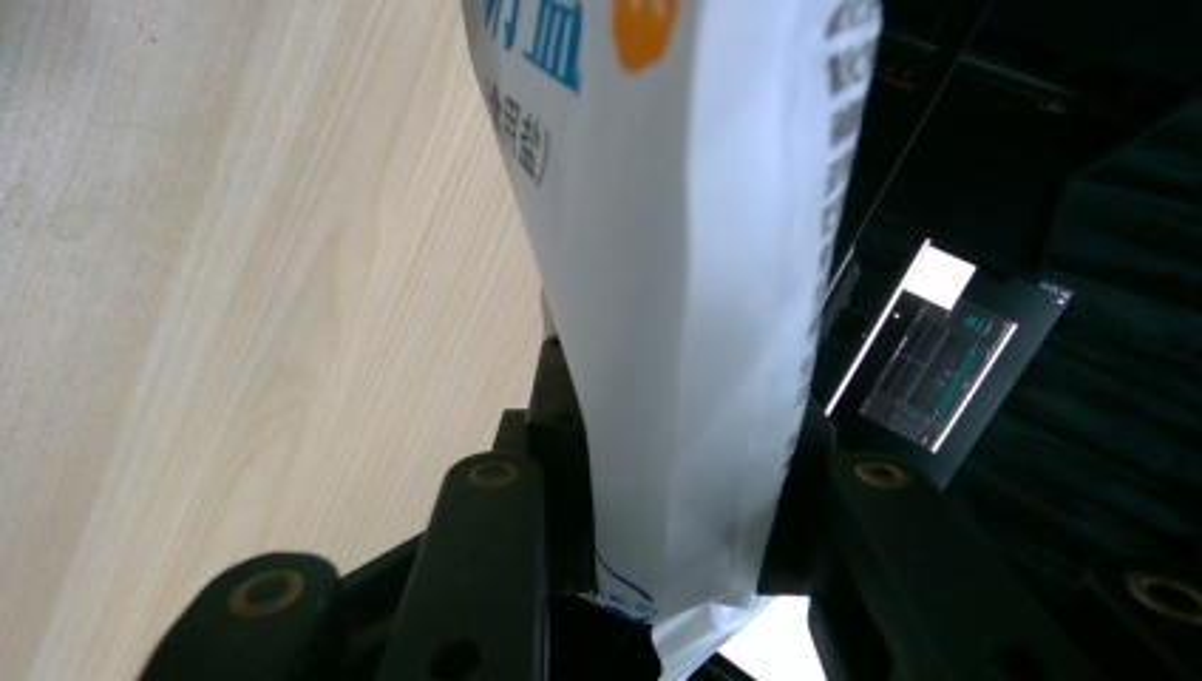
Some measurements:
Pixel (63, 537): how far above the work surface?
approx. 0.0 cm
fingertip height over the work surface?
approx. 15.0 cm
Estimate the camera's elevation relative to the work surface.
approx. 17.4 cm
